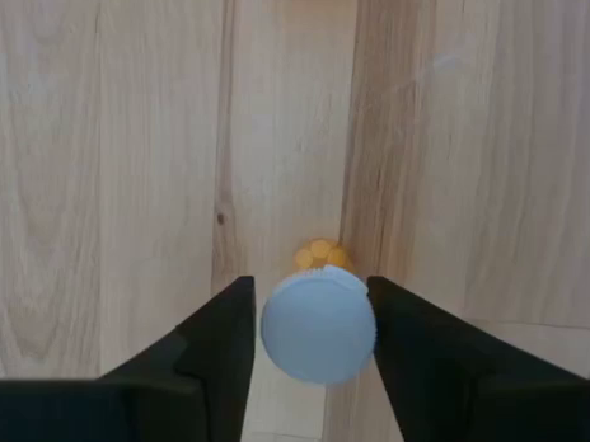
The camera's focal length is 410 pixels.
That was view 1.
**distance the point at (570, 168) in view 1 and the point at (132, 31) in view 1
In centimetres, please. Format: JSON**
{"value_cm": 16.5}

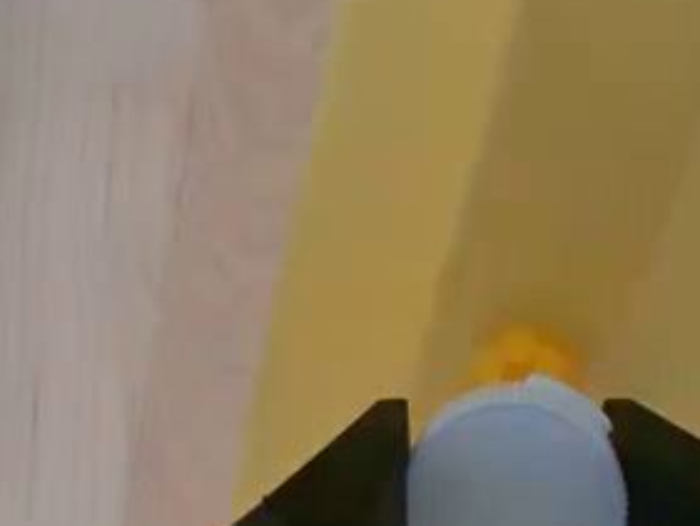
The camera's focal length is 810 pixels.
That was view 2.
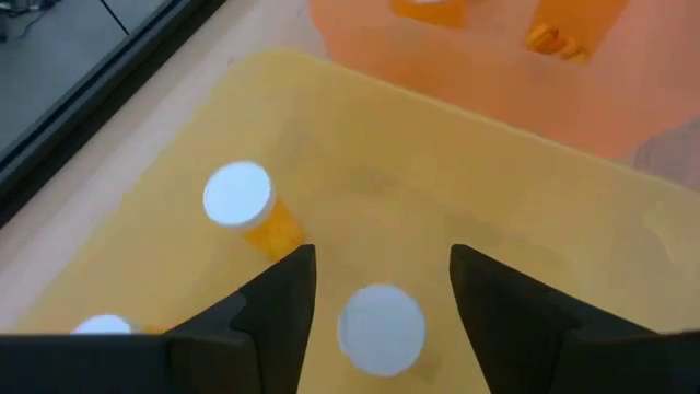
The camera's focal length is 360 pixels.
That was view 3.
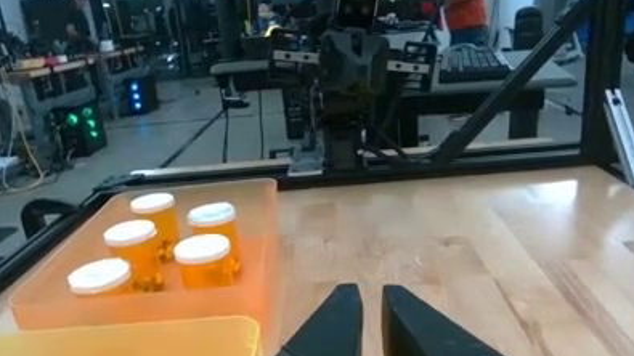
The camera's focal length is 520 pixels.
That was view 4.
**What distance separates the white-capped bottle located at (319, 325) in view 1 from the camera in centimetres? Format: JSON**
{"value_cm": 9.2}

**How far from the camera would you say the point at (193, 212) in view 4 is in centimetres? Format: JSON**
{"value_cm": 50.0}

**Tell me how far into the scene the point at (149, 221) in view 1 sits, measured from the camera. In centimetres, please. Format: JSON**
{"value_cm": 16.0}

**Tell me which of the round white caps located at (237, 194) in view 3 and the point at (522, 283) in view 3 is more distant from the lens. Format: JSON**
{"value": "round white caps located at (237, 194) in view 3"}

